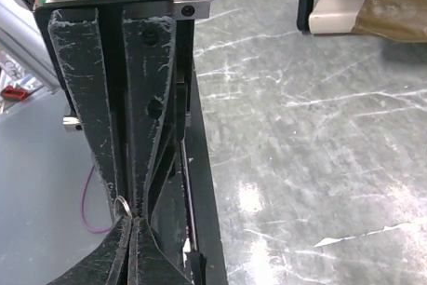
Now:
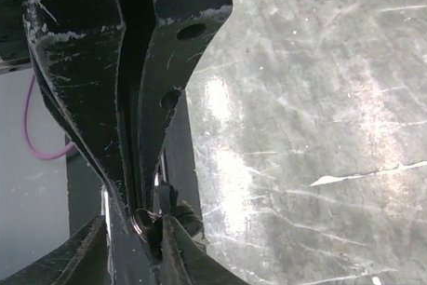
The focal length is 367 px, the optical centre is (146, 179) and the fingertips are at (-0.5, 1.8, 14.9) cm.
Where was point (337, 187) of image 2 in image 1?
[336, 247]
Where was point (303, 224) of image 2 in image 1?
[311, 278]
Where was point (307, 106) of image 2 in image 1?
[308, 185]
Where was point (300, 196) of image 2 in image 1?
[306, 255]
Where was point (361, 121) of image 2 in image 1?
[350, 194]
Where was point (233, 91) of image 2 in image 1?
[250, 176]
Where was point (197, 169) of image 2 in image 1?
[222, 237]
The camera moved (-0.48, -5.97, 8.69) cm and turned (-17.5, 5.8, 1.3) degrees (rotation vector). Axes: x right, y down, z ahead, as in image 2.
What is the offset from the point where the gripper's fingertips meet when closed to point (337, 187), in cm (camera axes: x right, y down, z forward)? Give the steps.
Same point in image 1: (336, 247)
Lens distortion: small
Without the rotation = (336, 247) rotated by (17.5, -5.8, -1.3) degrees = (290, 130)
Disparity in y = 130 − 187 = -57 px
Pixels from centre = 130 − 179 = -49 px
Depth = (focal length × move down − pixels from centre × move ahead) / disparity = (367 × (-5.97) − (-49) × 8.69) / (-57) = (-2190.99 − (-425.81)) / (-57) = -1765.18 / (-57) = 31.0 cm
Right of the camera = (x − centre x) × depth / focal length = (337 − 146) × 31.0 / 367 = 16.1 cm
Down from the camera = (y − centre y) × depth / focal length = (187 − 179) × 31.0 / 367 = 0.7 cm
From the fingertips = (right, down, depth) − fingertips = (16.1, 0.7, 31.0) − (-0.5, 1.8, 14.9) = (16.6, -1.1, 16.1) cm
Between the fingers? no
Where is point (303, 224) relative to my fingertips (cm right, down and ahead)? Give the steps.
Same point in image 1: (311, 278)
Lens distortion: small
Without the rotation = (311, 278) rotated by (17.5, -5.8, -1.3) degrees = (264, 159)
Disparity in y = 159 − 224 = -65 px
Pixels from centre = 159 − 179 = -20 px
Depth = (focal length × move down − pixels from centre × move ahead) / disparity = (367 × (-5.97) − (-20) × 8.69) / (-65) = (-2190.99 − (-173.8)) / (-65) = -2017.19 / (-65) = 31.0 cm
Right of the camera = (x − centre x) × depth / focal length = (303 − 146) × 31.0 / 367 = 13.3 cm
Down from the camera = (y − centre y) × depth / focal length = (224 − 179) × 31.0 / 367 = 3.8 cm
From the fingertips = (right, down, depth) − fingertips = (13.3, 3.8, 31.0) − (-0.5, 1.8, 14.9) = (13.8, 2.0, 16.1) cm
Between the fingers? no
